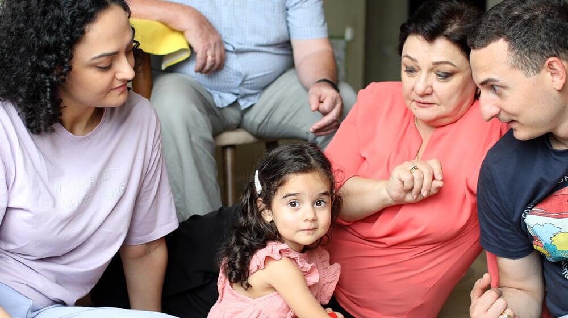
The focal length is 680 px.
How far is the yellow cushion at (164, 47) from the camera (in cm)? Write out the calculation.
Endpoints: (131, 18), (179, 63)
True size ≈ 21.6 cm
Size in pixels = √((179 - 131)² + (63 - 18)²) = 66 px
Depth = focal length × true size / size in pixels = 680 × 21.6 / 66 = 222.5 cm
